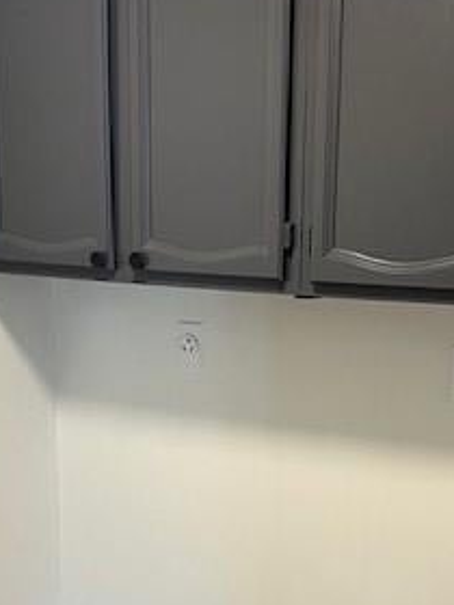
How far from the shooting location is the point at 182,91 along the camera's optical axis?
2205 millimetres

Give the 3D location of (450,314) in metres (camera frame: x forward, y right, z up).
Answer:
(2.23, 0.51, -0.03)

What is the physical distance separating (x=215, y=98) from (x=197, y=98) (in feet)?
0.15

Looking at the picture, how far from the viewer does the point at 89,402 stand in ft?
9.24

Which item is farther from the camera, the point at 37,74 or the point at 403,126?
the point at 37,74

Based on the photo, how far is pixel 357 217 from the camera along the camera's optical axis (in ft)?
6.55

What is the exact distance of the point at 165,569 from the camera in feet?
8.87

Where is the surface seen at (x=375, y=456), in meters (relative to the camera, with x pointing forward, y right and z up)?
(2.35, 0.36, -0.37)

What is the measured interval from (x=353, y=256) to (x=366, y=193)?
0.12m

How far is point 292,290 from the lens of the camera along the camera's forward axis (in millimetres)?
2100

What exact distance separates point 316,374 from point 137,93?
767mm

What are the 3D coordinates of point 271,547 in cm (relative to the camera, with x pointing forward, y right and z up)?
(252, 12, -64)

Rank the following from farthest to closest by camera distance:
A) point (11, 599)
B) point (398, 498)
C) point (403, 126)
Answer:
1. point (11, 599)
2. point (398, 498)
3. point (403, 126)

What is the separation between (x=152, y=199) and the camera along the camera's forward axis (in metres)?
2.26

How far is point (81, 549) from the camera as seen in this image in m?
2.87

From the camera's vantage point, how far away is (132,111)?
7.46ft

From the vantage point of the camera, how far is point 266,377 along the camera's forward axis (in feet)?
8.17

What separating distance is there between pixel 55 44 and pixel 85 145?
241 millimetres

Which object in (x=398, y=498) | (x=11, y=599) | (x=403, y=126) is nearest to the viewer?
(x=403, y=126)

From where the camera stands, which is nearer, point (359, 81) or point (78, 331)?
point (359, 81)

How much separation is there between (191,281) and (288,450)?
536 mm

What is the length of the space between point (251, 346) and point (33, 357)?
67cm

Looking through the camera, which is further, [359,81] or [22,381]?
[22,381]
